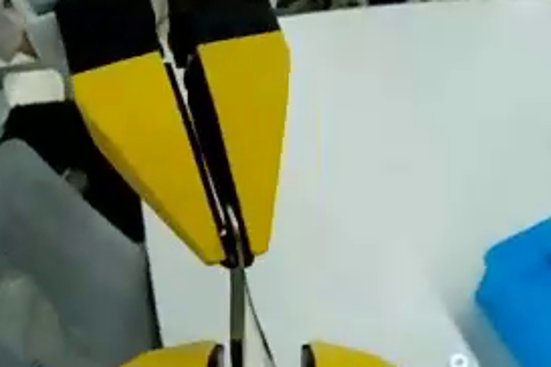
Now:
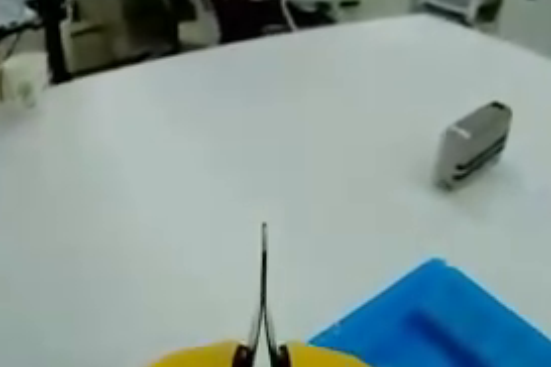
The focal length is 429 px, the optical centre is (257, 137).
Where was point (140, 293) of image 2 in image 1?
[345, 207]
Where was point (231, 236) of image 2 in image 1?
[416, 172]
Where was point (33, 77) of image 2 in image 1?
hidden
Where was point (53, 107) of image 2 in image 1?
hidden
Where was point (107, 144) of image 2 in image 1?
[303, 82]
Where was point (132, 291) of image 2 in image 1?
[338, 205]
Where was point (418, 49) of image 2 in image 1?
out of view
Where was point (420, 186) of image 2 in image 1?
out of view
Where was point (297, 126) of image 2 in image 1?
[465, 88]
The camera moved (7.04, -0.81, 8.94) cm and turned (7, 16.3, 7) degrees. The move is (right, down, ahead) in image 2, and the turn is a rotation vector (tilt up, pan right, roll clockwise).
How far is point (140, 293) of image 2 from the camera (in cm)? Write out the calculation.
Match in image 1: (345, 207)
Lens distortion: too large to triangulate
Depth ≈ 30.3 cm
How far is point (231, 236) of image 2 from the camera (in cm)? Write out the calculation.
Match in image 1: (416, 172)
Lens distortion: too large to triangulate
Depth ≈ 36.2 cm
